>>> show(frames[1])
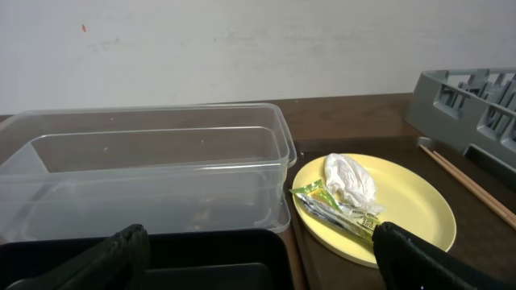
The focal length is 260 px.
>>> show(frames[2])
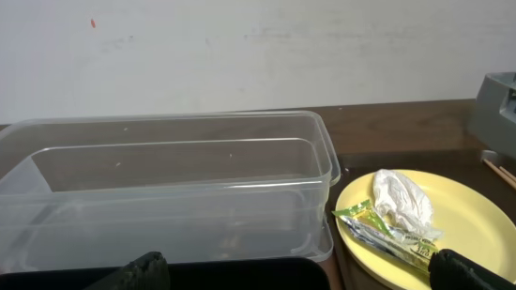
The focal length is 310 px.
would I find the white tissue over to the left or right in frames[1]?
right
